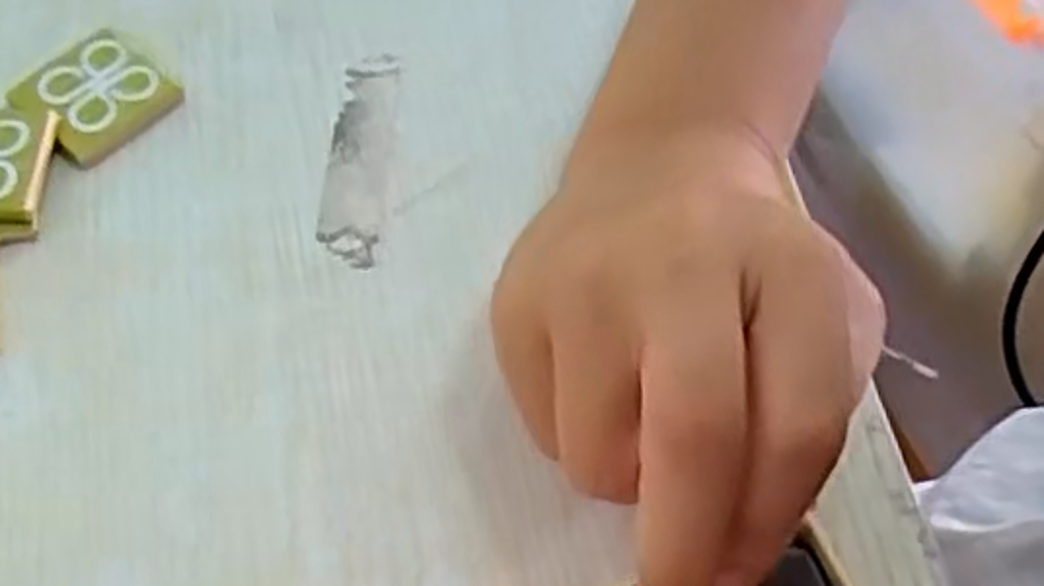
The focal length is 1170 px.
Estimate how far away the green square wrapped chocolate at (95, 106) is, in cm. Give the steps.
Edges: (55, 148), (162, 65)
Actual span ~ 3.8 cm
Span in pixels = sqrt((162 - 55)**2 + (148 - 65)**2) = 135 px
Distance from the camera = focal length * actual span / span in pixels = 1170 * 3.8 / 135 = 32.9 cm
